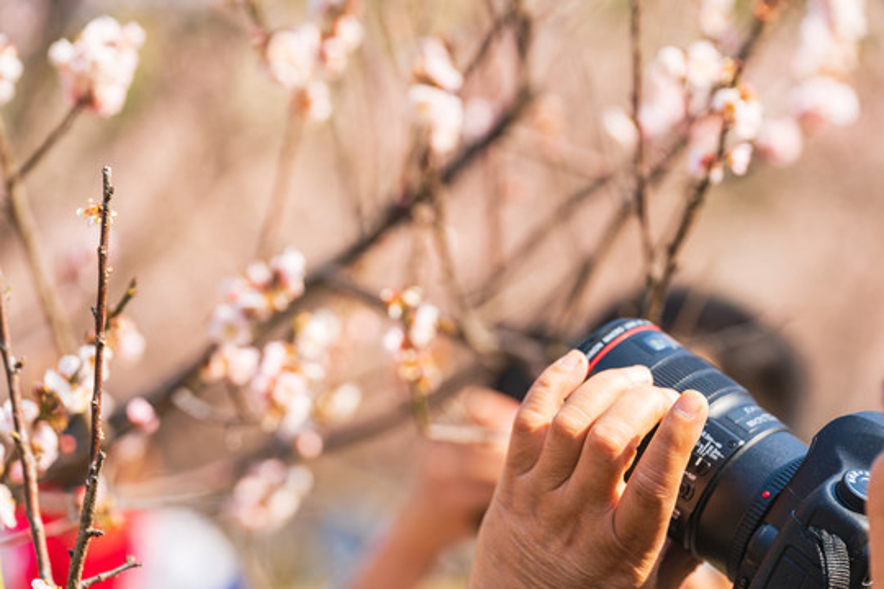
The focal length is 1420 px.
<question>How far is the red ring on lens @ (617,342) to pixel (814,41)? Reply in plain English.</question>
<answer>Measured point to point, the red ring on lens @ (617,342) and pixel (814,41) are 28.6 cm apart.</answer>
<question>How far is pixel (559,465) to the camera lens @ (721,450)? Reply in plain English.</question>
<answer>Measured point to point, pixel (559,465) and the camera lens @ (721,450) are 8.7 cm apart.</answer>
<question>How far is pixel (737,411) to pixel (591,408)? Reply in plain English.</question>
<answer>Measured point to point, pixel (737,411) and pixel (591,408) are 8.8 cm apart.</answer>
